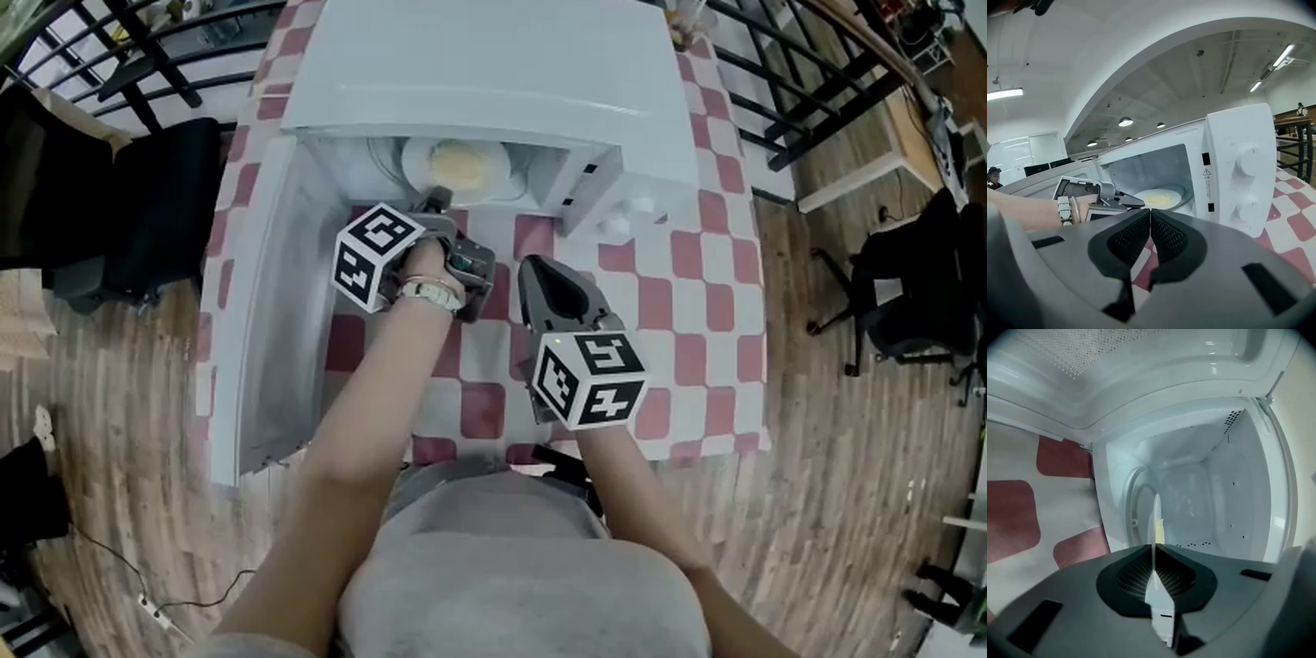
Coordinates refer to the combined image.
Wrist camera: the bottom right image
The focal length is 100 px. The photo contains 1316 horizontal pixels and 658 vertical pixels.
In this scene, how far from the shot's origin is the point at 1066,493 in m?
0.098

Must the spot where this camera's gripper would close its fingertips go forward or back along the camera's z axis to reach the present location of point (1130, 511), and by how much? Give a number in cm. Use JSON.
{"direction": "forward", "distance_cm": 3.0}

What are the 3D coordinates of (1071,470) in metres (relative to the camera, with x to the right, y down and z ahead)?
(-0.106, -0.031, 0.105)

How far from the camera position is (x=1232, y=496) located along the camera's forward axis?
185 mm

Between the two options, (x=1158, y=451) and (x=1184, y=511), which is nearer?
(x=1158, y=451)

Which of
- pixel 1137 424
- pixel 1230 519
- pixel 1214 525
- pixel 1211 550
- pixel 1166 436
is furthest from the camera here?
pixel 1214 525

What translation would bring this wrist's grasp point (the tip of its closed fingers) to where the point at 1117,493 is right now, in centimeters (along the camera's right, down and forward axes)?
(-5.1, -5.7, 1.7)

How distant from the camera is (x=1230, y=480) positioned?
0.181m

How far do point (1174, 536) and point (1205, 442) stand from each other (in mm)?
314

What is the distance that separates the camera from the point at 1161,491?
13.63 inches

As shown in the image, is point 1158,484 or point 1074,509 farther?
point 1158,484

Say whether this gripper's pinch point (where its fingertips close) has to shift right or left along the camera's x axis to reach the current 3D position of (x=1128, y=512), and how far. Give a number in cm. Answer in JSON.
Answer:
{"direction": "left", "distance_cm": 3.9}

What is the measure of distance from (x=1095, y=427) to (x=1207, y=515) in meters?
0.368

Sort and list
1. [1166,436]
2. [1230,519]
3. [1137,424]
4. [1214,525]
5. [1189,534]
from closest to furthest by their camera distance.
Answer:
[1137,424] < [1166,436] < [1230,519] < [1214,525] < [1189,534]

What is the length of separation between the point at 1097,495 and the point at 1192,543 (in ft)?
1.093

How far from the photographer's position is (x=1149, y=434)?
11.5 centimetres

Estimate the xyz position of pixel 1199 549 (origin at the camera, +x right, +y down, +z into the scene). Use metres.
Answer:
(0.154, 0.178, 0.268)

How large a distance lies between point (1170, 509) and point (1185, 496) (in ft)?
0.230

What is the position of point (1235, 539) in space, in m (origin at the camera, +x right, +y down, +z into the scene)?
(0.194, 0.105, 0.171)

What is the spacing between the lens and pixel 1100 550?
0.125m

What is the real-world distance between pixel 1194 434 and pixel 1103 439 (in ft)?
0.498

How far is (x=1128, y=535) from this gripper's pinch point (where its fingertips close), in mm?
40

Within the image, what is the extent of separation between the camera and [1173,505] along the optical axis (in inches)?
13.54

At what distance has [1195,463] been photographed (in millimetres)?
303

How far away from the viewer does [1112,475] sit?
122 mm

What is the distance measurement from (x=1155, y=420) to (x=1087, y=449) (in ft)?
0.369

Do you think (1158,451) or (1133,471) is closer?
(1133,471)
